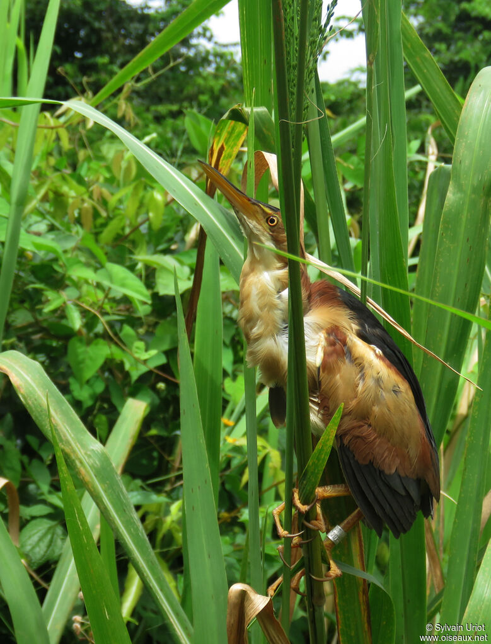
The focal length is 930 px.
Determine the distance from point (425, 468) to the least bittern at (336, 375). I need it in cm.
6.3 cm
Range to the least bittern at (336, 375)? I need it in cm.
45.0 cm
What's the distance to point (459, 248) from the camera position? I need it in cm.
42.3 cm
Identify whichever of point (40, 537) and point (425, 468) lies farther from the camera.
point (40, 537)
